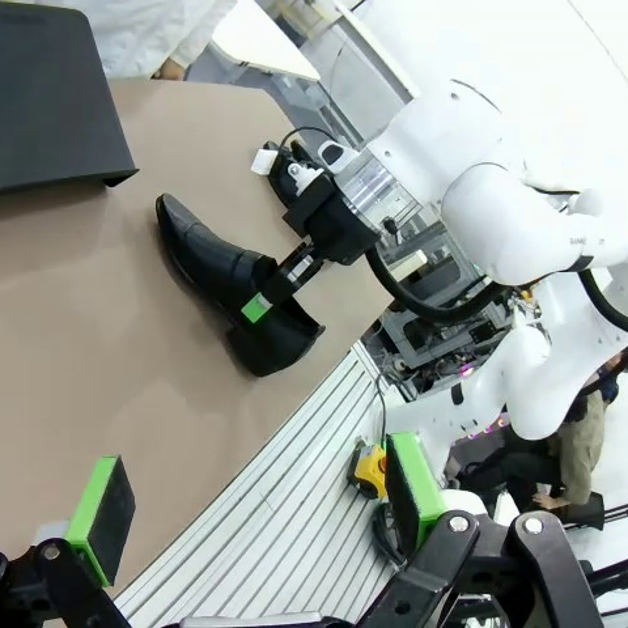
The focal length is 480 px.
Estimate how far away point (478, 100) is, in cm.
38.8
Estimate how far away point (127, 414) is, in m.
0.47
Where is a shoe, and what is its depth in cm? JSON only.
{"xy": [226, 274], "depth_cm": 56.1}
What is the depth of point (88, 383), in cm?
44.9
